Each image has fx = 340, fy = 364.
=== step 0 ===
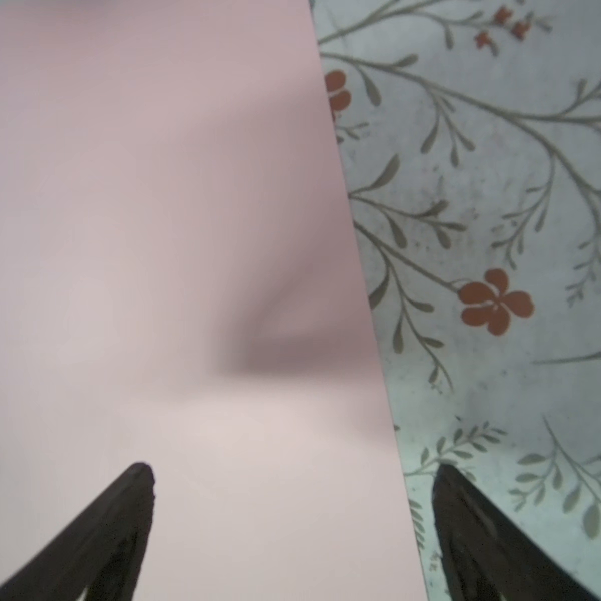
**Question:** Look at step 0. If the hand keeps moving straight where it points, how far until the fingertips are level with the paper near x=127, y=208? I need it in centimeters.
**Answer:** 6.1 centimeters

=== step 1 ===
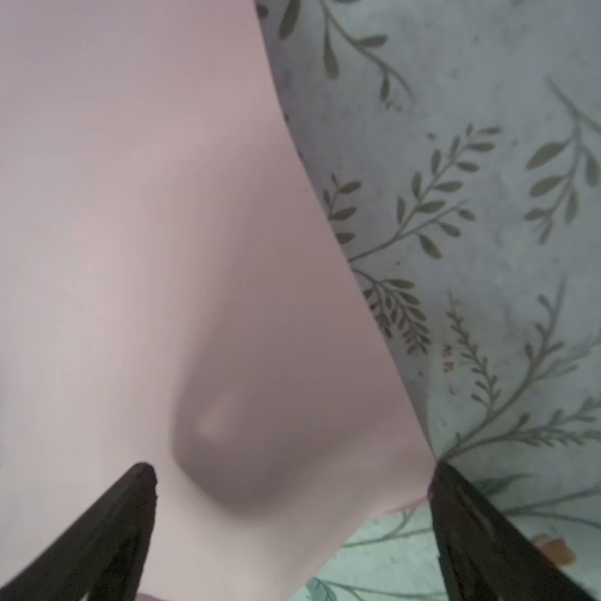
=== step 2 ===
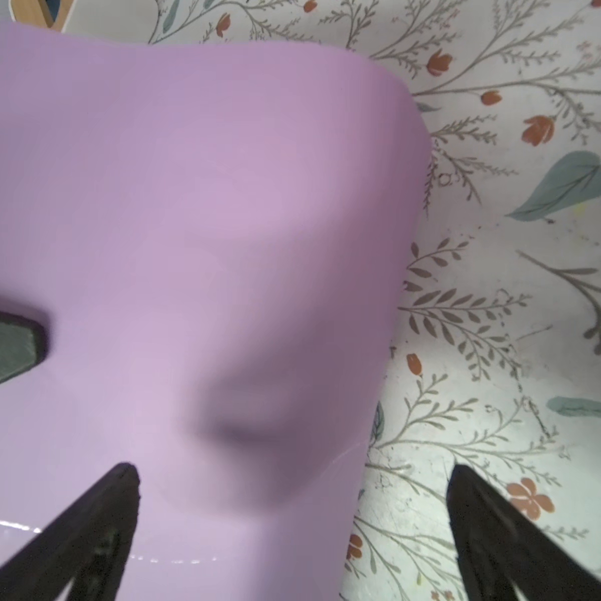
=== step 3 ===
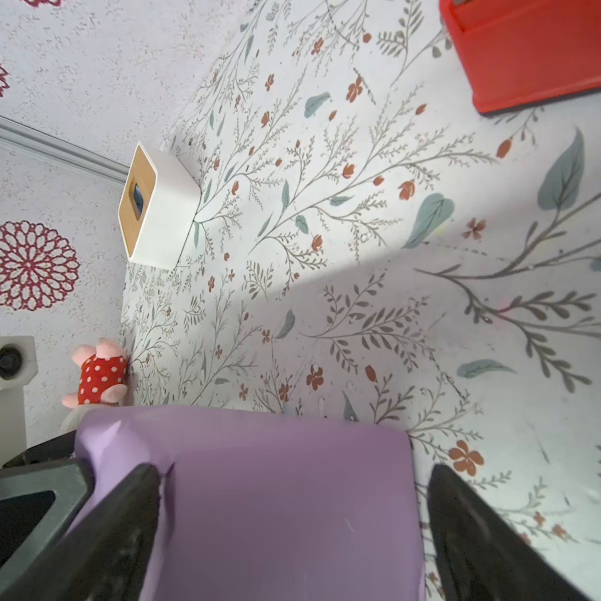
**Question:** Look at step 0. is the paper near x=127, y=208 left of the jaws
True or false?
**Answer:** true

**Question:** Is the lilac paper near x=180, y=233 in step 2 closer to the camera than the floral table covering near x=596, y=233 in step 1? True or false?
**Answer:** false

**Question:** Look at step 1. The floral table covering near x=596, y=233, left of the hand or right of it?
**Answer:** right

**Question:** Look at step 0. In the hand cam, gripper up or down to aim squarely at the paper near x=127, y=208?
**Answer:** up

